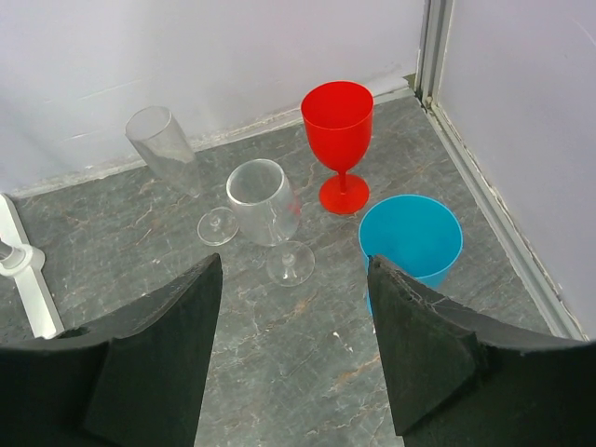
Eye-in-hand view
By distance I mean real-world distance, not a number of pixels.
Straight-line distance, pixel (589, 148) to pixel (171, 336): 42.0 cm.
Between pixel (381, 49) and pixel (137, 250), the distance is 51.1 cm.
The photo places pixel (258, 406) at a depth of 40.8 cm.
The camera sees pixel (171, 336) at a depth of 9.1 cm.
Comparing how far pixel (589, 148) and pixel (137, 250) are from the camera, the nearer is pixel (589, 148).
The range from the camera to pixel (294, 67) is 58.6 cm.
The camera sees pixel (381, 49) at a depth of 60.2 cm.
